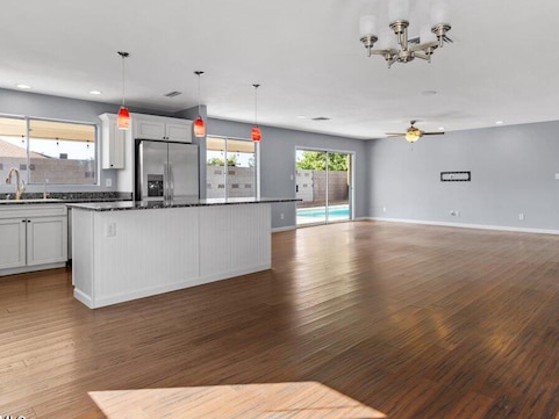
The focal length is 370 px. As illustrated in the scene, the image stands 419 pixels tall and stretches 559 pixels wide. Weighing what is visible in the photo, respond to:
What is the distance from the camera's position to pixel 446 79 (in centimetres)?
482

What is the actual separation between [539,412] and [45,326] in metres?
3.59

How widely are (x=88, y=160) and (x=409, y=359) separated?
6162 millimetres

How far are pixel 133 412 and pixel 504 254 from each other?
19.3ft

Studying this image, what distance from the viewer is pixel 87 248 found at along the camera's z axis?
3.80m

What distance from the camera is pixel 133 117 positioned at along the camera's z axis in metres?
6.24

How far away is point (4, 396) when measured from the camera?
225 cm

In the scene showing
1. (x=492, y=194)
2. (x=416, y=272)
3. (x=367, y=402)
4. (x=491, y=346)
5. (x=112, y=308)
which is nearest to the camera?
(x=367, y=402)

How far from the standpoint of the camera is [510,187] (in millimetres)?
8688

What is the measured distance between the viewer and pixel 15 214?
206 inches

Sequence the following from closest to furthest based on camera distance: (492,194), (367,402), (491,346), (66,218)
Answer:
1. (367,402)
2. (491,346)
3. (66,218)
4. (492,194)

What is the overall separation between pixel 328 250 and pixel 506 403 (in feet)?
15.4

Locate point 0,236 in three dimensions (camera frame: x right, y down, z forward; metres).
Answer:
(-3.55, 0.33, 5.14)

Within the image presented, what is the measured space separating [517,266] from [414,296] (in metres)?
2.31

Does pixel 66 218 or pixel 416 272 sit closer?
pixel 416 272

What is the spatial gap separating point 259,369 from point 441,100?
548 cm

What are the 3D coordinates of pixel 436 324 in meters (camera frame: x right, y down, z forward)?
(1.31, 0.96, 3.01)

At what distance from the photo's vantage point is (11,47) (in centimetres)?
406

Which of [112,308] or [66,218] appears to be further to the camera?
[66,218]

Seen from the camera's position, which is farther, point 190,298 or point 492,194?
point 492,194

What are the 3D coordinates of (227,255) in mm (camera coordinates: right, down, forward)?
(-634, 573, 4729)

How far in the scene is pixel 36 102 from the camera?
605 centimetres

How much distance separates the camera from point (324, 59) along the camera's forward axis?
165 inches
